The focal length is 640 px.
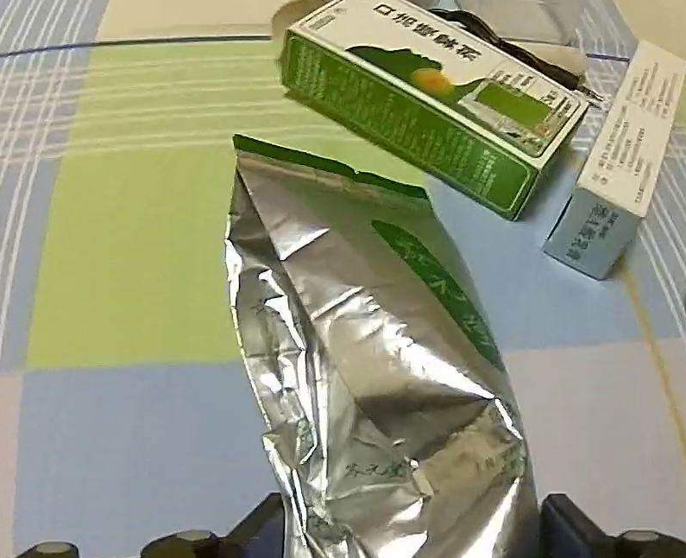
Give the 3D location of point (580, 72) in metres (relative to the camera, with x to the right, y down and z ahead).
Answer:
(0.114, -0.105, 0.294)

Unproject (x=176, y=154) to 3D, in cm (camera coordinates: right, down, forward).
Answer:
(-6.6, -5.0, 24.6)

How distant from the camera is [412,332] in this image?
15.0cm

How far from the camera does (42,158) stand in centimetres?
24.0

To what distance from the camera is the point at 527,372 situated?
0.204 metres

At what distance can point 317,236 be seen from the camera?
0.546 feet

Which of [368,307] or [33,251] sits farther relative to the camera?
[33,251]

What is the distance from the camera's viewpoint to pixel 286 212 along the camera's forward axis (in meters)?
0.170

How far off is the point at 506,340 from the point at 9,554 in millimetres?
172

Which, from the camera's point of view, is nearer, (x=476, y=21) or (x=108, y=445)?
(x=108, y=445)

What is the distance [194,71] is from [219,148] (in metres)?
0.052

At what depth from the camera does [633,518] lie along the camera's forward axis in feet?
0.581

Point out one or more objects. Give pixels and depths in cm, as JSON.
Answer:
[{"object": "checked tablecloth", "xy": [2, 232], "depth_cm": 21.9}, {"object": "green carton", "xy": [424, 94], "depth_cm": 23.1}, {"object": "white-and-blue carton", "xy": [623, 165], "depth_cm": 21.2}, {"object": "silver foil bag", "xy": [373, 389], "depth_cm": 14.0}]

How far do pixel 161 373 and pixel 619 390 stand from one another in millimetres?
151

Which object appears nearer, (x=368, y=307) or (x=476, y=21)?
(x=368, y=307)

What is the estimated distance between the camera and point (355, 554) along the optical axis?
125mm

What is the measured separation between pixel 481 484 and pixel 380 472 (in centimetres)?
2.1

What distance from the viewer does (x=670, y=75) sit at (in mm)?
254
